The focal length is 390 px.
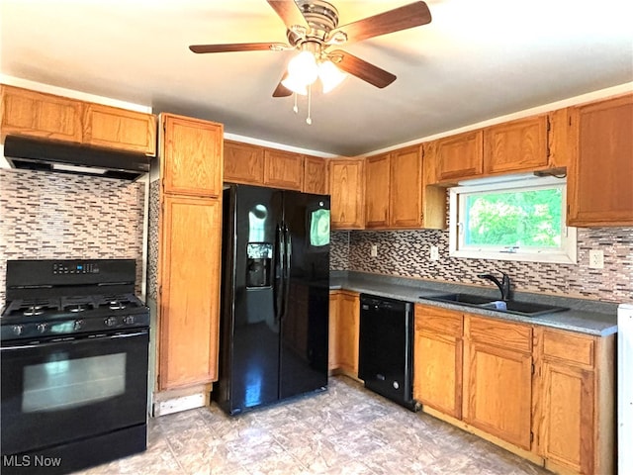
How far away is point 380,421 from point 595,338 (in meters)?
1.48

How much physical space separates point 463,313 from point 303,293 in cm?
120

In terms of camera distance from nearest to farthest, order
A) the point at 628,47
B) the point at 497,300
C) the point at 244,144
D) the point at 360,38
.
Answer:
the point at 360,38 < the point at 628,47 < the point at 497,300 < the point at 244,144

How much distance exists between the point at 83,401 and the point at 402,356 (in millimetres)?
2113

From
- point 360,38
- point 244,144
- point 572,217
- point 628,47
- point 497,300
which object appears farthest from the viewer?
point 244,144

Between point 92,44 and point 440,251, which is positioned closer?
point 92,44

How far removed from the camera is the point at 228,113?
3121 millimetres

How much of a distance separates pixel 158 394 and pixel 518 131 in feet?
10.1

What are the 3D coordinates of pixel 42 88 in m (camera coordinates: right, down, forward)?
(-1.84, -1.00, 2.61)

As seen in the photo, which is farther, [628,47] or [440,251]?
[440,251]

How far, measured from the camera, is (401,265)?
12.8ft

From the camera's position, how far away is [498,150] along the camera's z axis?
8.85 ft

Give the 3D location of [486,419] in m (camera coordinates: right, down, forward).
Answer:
(1.08, 1.15, 2.48)

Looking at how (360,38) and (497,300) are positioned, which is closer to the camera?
(360,38)

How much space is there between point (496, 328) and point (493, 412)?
53 cm

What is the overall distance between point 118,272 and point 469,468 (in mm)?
2623

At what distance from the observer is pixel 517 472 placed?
2186 mm

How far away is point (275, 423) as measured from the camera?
273 centimetres

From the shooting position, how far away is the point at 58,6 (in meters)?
1.75

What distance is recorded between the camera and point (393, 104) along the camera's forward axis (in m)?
2.85

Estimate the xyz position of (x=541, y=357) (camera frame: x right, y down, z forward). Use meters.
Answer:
(1.27, 0.68, 2.21)

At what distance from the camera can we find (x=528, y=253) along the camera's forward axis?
287 centimetres

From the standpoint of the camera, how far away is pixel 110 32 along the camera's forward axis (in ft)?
6.37
